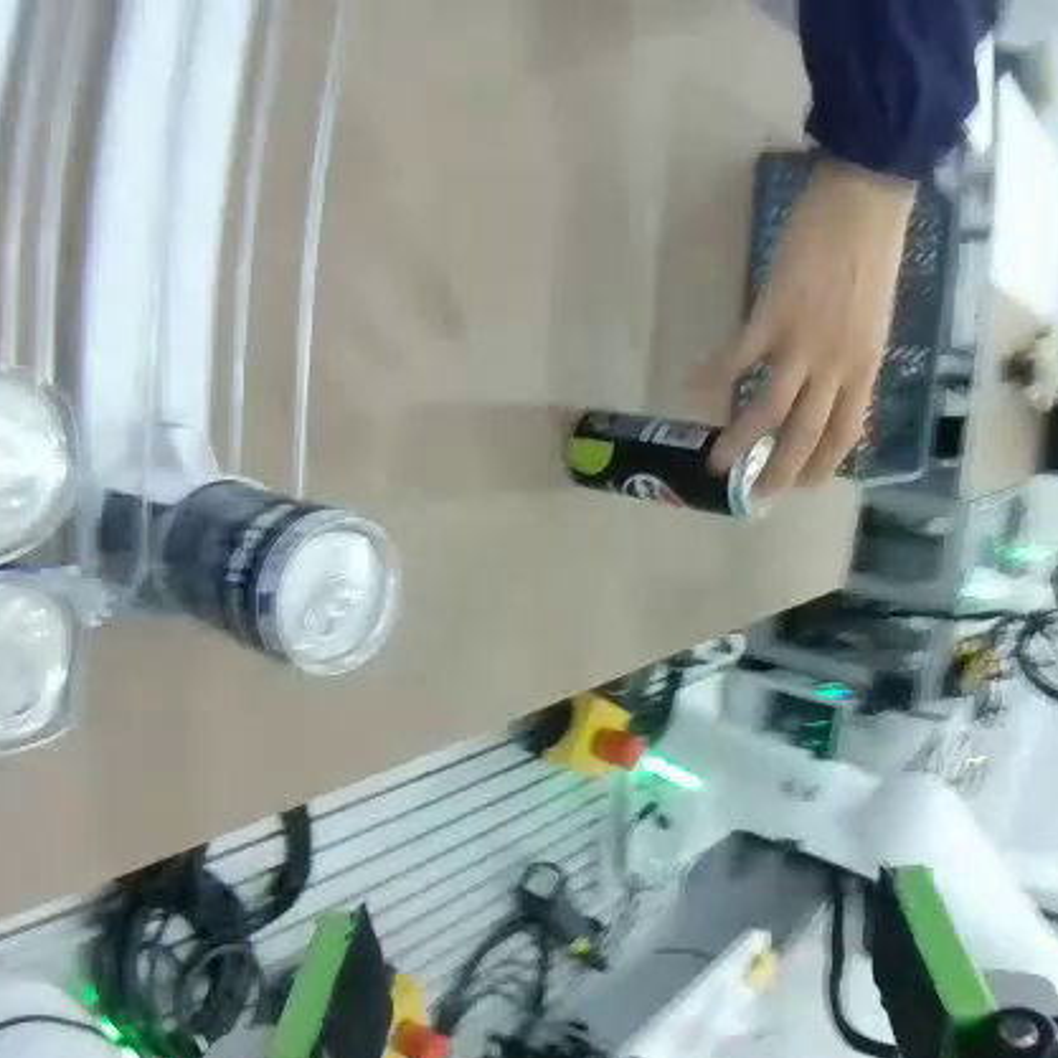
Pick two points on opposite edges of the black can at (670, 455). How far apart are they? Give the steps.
Actual size ≈ 5.2 cm
Opposite edges: (662, 500), (678, 421)
Size in the image = √((678 − 662)² + (500 − 421)²) = 81 px
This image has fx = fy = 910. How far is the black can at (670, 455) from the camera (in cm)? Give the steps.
Depth = focal length × actual size ÷ size in the image = 910 × 5.2 ÷ 81 = 58.4 cm
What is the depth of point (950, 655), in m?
3.045
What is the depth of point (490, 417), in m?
0.547
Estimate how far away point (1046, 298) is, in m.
3.152
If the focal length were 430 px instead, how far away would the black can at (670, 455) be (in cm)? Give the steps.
Depth = focal length × actual size ÷ size in the image = 430 × 5.2 ÷ 81 = 27.6 cm
